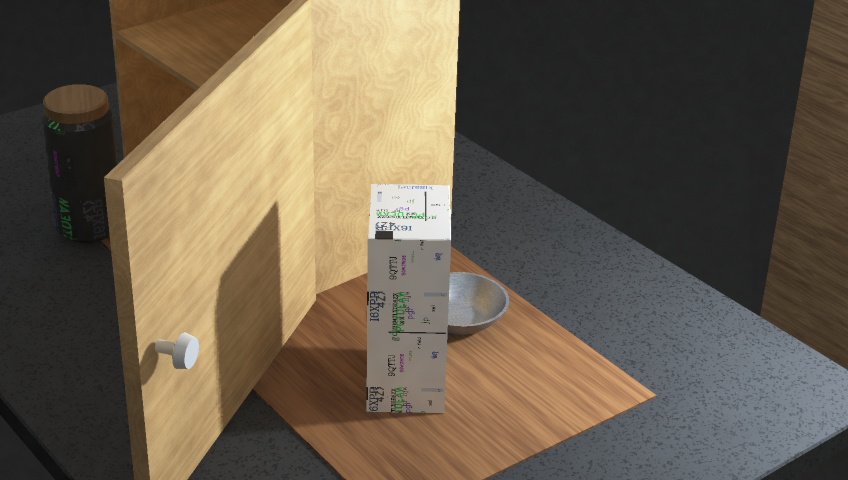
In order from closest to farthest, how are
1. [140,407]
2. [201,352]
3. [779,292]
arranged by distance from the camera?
[140,407] < [201,352] < [779,292]

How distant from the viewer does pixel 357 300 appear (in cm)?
146.5

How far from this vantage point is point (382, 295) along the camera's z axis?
1.253m

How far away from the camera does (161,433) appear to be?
1.169 m

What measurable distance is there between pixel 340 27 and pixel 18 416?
44.2cm

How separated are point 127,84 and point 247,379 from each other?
0.460 metres

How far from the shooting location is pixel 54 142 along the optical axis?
148.0cm

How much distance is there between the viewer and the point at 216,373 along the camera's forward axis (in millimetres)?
1254

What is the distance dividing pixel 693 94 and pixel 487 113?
544 millimetres

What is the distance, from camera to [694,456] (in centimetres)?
128.2

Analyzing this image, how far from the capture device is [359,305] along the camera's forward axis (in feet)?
4.784

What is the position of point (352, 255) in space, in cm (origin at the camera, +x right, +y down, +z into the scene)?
(-7.0, 1.5, 148.3)

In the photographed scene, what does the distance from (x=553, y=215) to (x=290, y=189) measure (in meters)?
0.378

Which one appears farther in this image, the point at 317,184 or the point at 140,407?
the point at 317,184

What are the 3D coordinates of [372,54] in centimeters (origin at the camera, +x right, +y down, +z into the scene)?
(-4.7, -17.0, 138.5)

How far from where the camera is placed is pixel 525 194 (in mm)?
1652

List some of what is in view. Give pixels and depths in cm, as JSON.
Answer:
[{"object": "jar", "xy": [79, 159], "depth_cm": 148.5}]

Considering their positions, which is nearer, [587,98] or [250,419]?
[250,419]
